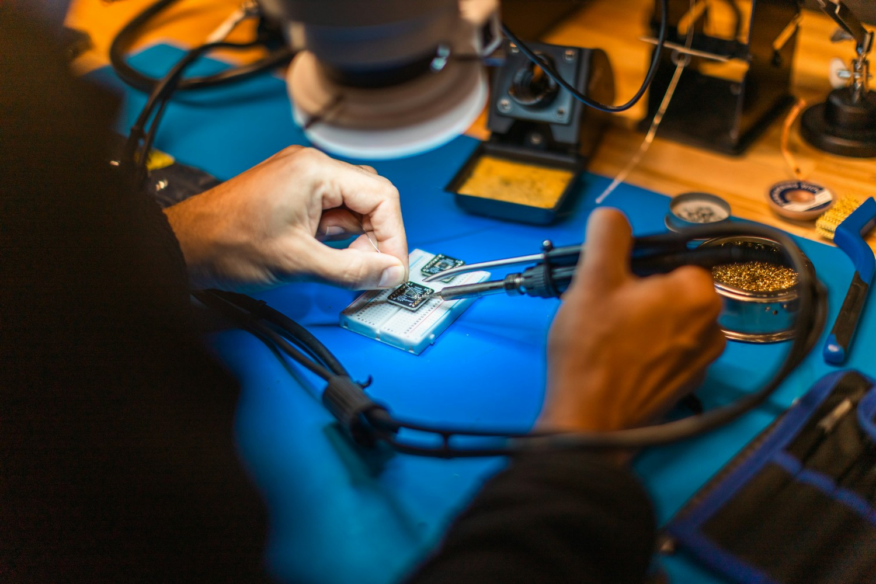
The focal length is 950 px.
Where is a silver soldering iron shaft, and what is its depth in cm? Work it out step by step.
Location: (480, 289)
Opposite edges: (430, 296), (518, 283)
Size in the image = √((518 - 430)² + (296 - 283)²) = 89 px
Real size ≈ 5.6 cm
Depth = focal length × real size / size in the image = 950 × 5.6 / 89 = 59.8 cm
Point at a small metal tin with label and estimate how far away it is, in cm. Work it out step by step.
Location: (695, 210)
Opposite edges: (666, 215), (729, 206)
Size in the image = √((729 - 666)² + (215 - 206)²) = 64 px
Real size ≈ 4.5 cm
Depth = focal length × real size / size in the image = 950 × 4.5 / 64 = 66.8 cm
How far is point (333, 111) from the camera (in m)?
0.827
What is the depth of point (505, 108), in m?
0.713
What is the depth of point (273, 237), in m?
0.616
